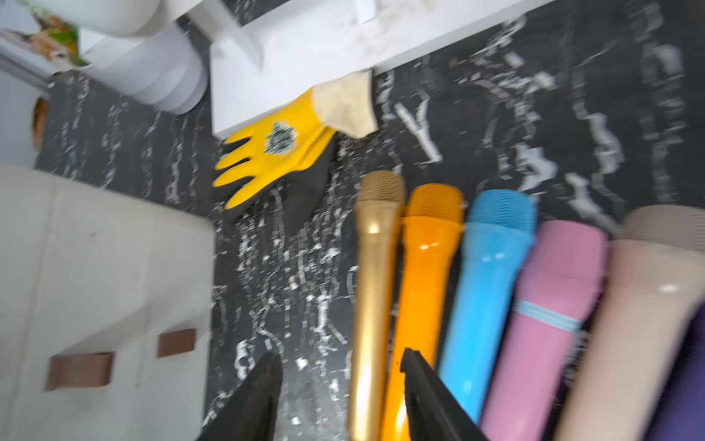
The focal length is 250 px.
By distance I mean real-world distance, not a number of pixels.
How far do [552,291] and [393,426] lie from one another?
0.503 ft

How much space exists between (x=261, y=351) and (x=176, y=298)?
0.344 ft

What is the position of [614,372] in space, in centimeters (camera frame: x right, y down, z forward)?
(18.0, 9.1, 16.2)

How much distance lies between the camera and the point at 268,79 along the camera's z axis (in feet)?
1.075

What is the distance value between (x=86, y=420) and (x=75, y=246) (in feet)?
0.391

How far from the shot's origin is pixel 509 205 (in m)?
0.185

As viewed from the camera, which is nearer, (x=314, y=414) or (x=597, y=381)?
(x=597, y=381)

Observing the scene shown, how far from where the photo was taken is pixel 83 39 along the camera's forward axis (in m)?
0.210

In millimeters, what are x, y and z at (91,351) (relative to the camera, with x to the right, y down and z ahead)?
(-189, 90, 186)

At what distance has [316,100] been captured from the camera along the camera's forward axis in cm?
27.8

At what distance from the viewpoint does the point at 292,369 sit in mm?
260

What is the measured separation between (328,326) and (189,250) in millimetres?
176

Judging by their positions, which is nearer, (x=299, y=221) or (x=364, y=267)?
(x=364, y=267)

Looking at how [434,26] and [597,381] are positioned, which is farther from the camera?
[434,26]

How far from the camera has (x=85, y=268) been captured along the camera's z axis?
183mm

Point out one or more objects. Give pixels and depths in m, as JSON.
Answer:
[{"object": "yellow glove", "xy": [278, 153], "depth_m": 0.286}, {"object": "gold microphone", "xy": [376, 268], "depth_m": 0.218}]

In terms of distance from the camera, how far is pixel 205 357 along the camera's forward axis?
292 mm

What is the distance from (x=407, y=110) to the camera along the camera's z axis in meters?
0.272
